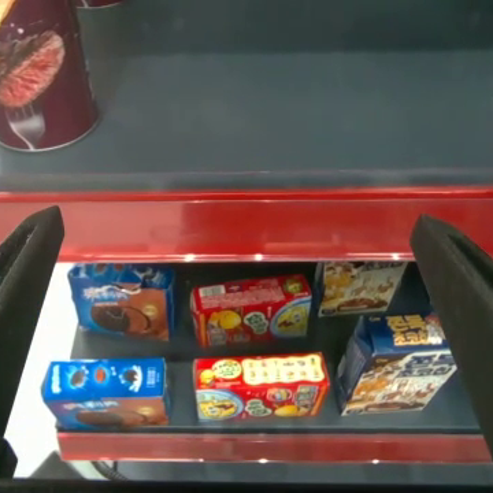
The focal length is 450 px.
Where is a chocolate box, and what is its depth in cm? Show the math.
Position in the image: (251, 385)
Edge pixels: (196, 390), (327, 384)
Apparent size = √((327 − 196)² + (390 − 384)²) = 131 px
Actual size ≈ 14.0 cm
Distance from the camera = focal length × actual size / apparent size = 450 × 14.0 / 131 = 48.1 cm
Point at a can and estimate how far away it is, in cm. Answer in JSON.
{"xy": [14, 34], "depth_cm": 20.6}
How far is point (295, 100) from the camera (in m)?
0.275
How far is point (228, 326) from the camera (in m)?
0.547
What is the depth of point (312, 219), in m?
0.236
